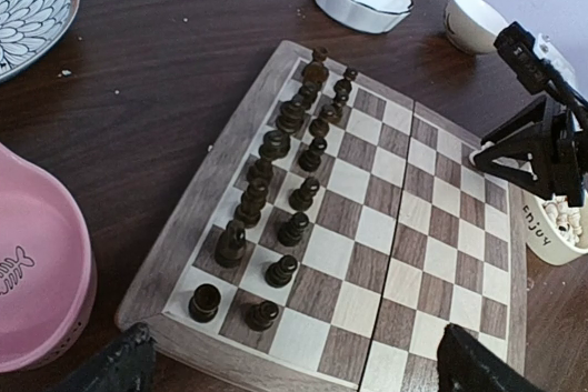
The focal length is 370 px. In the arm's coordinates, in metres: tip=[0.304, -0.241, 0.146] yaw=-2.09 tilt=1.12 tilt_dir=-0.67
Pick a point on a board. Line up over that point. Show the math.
Board: at (410, 249)
Where the gripper would land: (237, 376)
Gap right in the image ≈ 0.118 m
Gap up in the image ≈ 0.092 m
Image right, in the arm's axes = (cos(yaw), sin(yaw)) = (cos(-2.09), sin(-2.09)) = (-0.496, -0.868)
Image up, in the arm's axes = (-sin(yaw), cos(yaw)) = (0.868, -0.496)
Move = gap right × image right + gap up × image up = 0.118 × (-0.496, -0.868) + 0.092 × (0.868, -0.496) = (0.021, -0.148) m
New position = tip + move = (0.304, -0.241) + (0.021, -0.148) = (0.325, -0.389) m
Distance to move = √(0.021² + (-0.148)²) = 0.149 m
Lined up to begin with (within 0.02 m)? 0.149 ≥ 0.02, so no
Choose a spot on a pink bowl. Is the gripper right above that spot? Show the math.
Pink bowl: at (10, 260)
Where the gripper would land: (237, 376)
Gap right in the image ≈ -0.148 m
Gap up in the image ≈ 0.043 m
Image right, in the arm's axes = (cos(yaw), sin(yaw)) = (cos(-2.09), sin(-2.09)) = (-0.496, -0.868)
Image up, in the arm's axes = (-sin(yaw), cos(yaw)) = (0.868, -0.496)
Move = gap right × image right + gap up × image up = -0.148 × (-0.496, -0.868) + 0.043 × (0.868, -0.496) = (0.111, 0.107) m
New position = tip + move = (0.304, -0.241) + (0.111, 0.107) = (0.415, -0.134) m
Distance to move = √(0.111² + 0.107²) = 0.154 m
Lined up (within 0.02 m)? 0.154 ≥ 0.02, so no
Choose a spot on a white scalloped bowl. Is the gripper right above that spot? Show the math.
White scalloped bowl: at (354, 2)
Where the gripper would land: (237, 376)
Gap right in the image ≈ 0.091 m
Gap up in the image ≈ 0.375 m
Image right, in the arm's axes = (cos(yaw), sin(yaw)) = (cos(-2.09), sin(-2.09)) = (-0.496, -0.868)
Image up, in the arm's axes = (-sin(yaw), cos(yaw)) = (0.868, -0.496)
Move = gap right × image right + gap up × image up = 0.091 × (-0.496, -0.868) + 0.375 × (0.868, -0.496) = (0.280, -0.265) m
New position = tip + move = (0.304, -0.241) + (0.280, -0.265) = (0.584, -0.506) m
Distance to move = √(0.280² + (-0.265)²) = 0.386 m
Lined up (within 0.02 m)? 0.386 ≥ 0.02, so no
